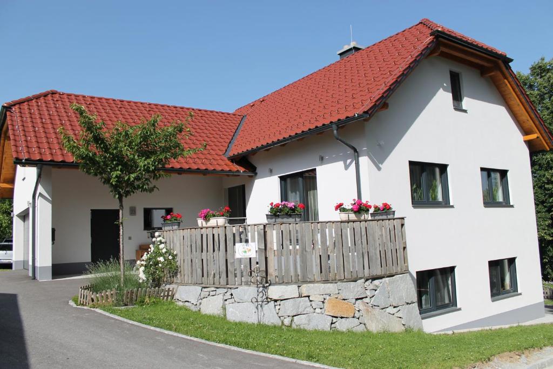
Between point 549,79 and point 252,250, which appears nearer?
point 252,250

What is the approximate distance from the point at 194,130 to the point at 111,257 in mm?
5374

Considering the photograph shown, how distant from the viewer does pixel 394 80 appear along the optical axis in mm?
11078

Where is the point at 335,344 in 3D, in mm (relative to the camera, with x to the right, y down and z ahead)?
(994, 2722, 7750)

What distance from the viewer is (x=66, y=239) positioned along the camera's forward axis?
14383mm

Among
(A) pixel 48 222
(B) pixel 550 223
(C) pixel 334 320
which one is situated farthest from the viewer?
(B) pixel 550 223

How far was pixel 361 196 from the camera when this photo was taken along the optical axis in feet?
35.7

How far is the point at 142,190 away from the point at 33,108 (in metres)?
7.07

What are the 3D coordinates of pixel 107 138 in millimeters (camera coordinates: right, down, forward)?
(-3808, -1045, 10273)

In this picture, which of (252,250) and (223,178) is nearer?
(252,250)

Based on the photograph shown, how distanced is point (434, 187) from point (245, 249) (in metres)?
6.14

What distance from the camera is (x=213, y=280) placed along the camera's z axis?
9562 mm

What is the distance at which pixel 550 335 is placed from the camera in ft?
32.5

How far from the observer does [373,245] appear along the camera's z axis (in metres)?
9.66

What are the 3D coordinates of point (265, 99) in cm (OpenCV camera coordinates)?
(-47, -359, 1922)

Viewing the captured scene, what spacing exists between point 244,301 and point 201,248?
1.66 metres

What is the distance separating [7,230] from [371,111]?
1160 inches

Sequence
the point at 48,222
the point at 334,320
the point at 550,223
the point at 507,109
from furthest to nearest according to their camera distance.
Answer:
the point at 550,223
the point at 507,109
the point at 48,222
the point at 334,320

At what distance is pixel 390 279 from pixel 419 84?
570 centimetres

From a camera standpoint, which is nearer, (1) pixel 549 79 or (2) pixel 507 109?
(2) pixel 507 109

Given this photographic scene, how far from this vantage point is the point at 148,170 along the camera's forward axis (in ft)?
33.3

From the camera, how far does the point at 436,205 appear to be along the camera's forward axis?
1229 centimetres

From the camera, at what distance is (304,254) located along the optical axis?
9078mm
